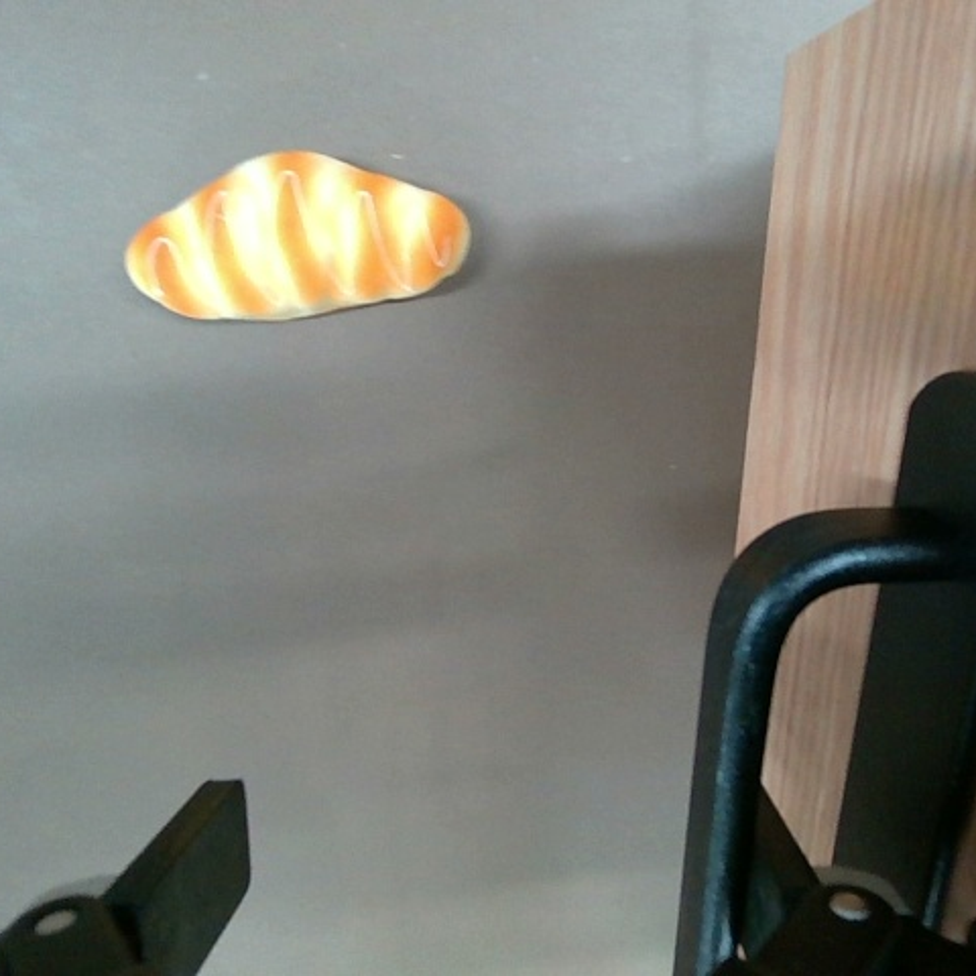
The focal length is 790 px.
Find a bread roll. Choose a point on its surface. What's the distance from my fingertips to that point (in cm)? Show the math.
Where the fingertips would meet: pixel (474, 752), depth ≈ 16.3 cm
Bread roll: pixel (297, 236), depth ≈ 30.4 cm
Forward = object depth - fingertip depth = 30.4 - 16.3 = 14.1 cm
Right of the fingertips ≈ -7.9 cm
Down from the fingertips ≈ -15.4 cm
Distance = √(forward² + right² + down²) = √(14.1² + (-7.9)² + (-15.4)²) = 22.3 cm
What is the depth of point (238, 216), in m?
0.302
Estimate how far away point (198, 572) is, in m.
0.381
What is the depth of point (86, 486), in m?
0.365
